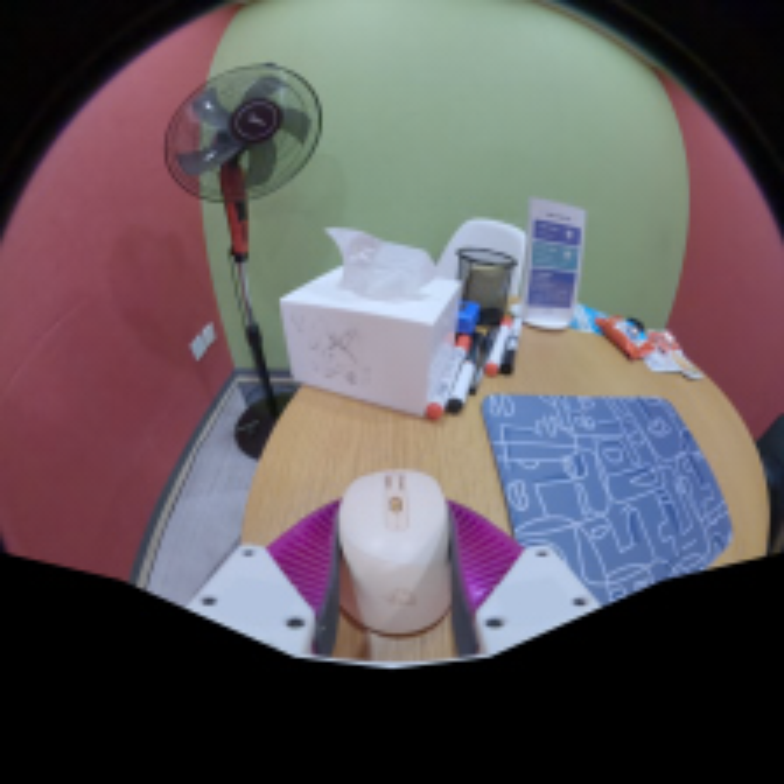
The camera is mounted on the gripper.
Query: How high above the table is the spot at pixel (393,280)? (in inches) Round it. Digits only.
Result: 4
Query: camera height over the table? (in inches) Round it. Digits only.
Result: 8
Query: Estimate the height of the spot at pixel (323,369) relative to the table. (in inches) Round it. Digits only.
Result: 1
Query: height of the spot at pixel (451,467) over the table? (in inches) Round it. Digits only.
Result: 0
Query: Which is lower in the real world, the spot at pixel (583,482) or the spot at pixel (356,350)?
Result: spot at pixel (583,482)
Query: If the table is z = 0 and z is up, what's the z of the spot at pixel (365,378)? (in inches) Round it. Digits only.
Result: 1
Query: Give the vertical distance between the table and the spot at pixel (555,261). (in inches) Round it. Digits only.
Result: 4
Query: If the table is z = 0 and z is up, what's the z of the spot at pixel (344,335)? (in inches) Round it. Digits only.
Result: 3
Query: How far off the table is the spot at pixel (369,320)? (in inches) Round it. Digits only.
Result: 3
